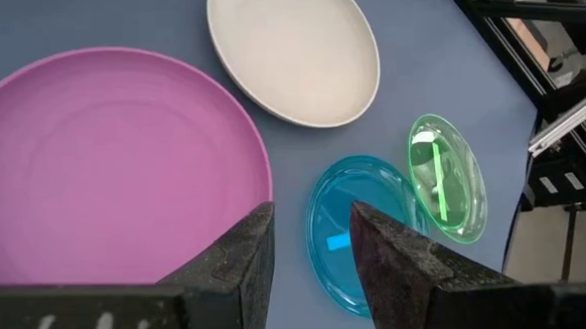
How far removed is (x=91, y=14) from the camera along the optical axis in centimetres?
24.5

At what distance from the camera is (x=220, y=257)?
68mm

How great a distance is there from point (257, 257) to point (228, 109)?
0.201m

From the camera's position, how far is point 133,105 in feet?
0.765

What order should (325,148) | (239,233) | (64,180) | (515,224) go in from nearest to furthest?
(239,233)
(64,180)
(325,148)
(515,224)

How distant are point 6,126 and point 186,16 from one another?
6.42 inches

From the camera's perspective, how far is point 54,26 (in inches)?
9.07

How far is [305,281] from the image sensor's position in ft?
0.891

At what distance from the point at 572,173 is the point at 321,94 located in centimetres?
61.0

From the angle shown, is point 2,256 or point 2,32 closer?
point 2,256

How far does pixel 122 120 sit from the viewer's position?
22.8 cm

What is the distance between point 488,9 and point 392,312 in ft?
2.022

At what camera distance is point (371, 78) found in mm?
354

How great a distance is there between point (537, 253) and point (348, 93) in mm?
2344

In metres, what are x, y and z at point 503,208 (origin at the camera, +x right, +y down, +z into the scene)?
(0.292, 0.061, 0.454)

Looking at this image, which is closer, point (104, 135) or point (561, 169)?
point (104, 135)

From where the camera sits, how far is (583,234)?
2404 mm

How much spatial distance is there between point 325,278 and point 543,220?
2.539 m

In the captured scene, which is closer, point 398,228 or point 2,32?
point 398,228

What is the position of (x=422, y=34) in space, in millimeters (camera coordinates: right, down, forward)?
(183, -184, 464)

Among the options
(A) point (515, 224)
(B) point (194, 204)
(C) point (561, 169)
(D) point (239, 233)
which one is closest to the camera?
(D) point (239, 233)

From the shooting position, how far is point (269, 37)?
31.5cm

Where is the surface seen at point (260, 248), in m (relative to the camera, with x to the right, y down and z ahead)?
(-0.008, 0.019, 0.076)
